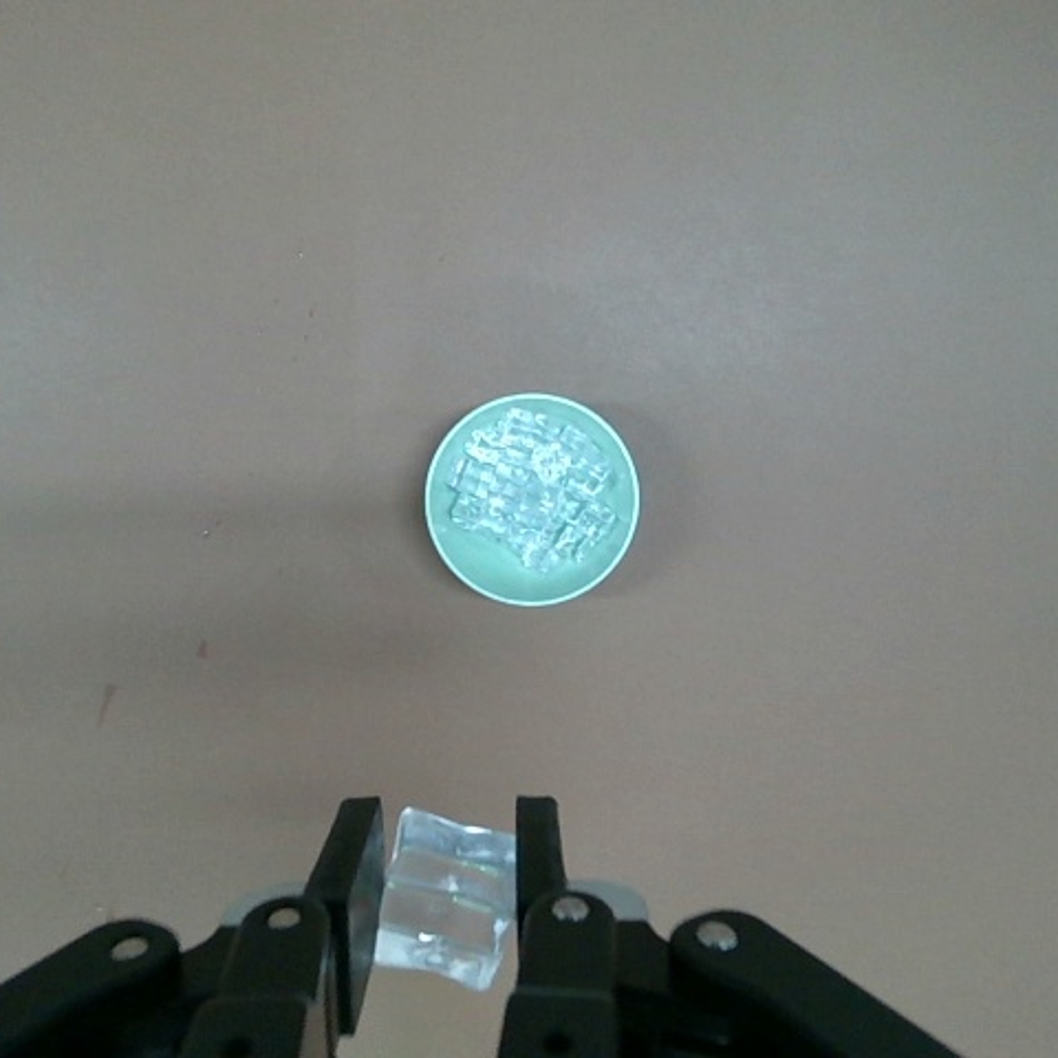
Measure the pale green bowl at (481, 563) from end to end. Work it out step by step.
Physical size ≈ 13.6 cm
Opposite edges: (532, 393), (532, 605)
Apparent size = 605 - 393 = 212 px
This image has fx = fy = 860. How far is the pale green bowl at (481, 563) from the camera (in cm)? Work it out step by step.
Distance = focal length * physical size / apparent size = 860 * 13.6 / 212 = 55.2 cm
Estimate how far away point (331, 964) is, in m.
0.117
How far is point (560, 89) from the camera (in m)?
0.544
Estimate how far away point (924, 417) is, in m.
0.573
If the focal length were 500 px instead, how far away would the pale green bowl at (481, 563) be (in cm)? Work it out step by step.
Distance = focal length * physical size / apparent size = 500 * 13.6 / 212 = 32.1 cm
